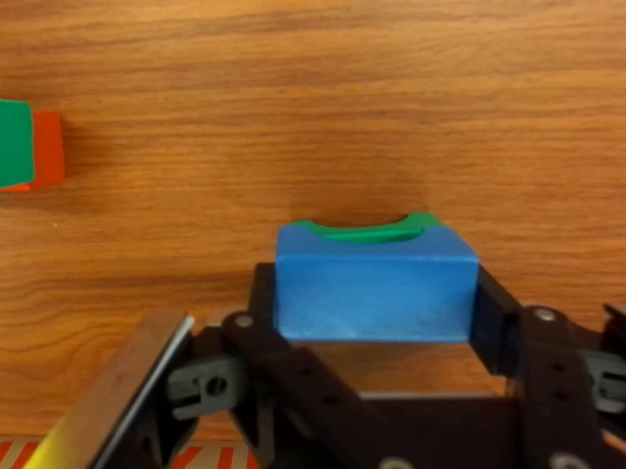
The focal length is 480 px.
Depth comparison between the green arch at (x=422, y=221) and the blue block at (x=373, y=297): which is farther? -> That's the green arch.
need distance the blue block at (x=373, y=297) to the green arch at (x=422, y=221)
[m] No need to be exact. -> Roughly 0.05 m in a straight line.
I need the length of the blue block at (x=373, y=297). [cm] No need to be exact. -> Roughly 6 cm at its longest.
